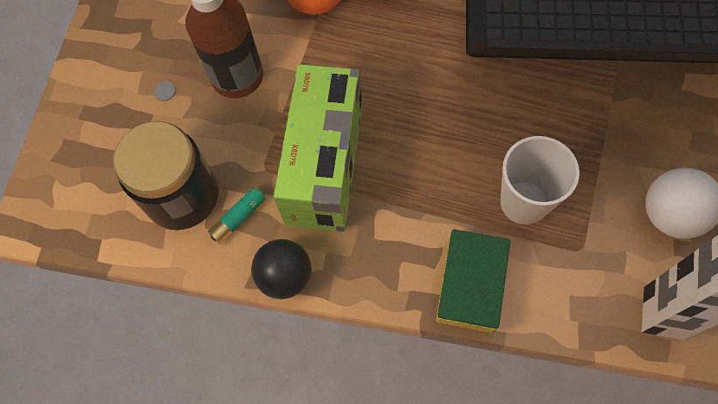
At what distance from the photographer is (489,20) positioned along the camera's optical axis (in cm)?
75.6

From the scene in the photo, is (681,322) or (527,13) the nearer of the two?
(681,322)

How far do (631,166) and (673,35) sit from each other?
0.16 m

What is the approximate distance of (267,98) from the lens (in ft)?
2.45

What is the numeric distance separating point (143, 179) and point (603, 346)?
0.45 metres

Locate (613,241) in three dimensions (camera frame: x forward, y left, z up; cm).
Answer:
(67.4, -24.9, -3.9)

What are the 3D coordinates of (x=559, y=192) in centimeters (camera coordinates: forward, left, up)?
(65.2, -18.9, 0.9)

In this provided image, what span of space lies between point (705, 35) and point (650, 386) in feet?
3.35

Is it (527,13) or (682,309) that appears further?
(527,13)

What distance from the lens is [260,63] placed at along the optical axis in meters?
0.74

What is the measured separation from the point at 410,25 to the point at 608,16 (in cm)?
21.4

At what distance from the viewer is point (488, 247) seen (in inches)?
25.52

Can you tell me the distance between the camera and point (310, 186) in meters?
0.62

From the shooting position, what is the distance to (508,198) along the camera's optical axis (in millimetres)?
636

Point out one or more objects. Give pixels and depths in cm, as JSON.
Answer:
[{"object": "ball", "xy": [281, 269], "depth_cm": 62.0}, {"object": "battery", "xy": [236, 215], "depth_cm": 68.1}, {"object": "cup", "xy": [536, 179], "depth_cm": 68.5}, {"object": "sponge", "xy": [474, 281], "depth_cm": 63.7}]

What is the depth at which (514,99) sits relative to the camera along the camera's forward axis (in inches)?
28.93

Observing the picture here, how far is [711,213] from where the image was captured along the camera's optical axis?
62.0 centimetres

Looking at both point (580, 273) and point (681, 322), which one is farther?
point (580, 273)
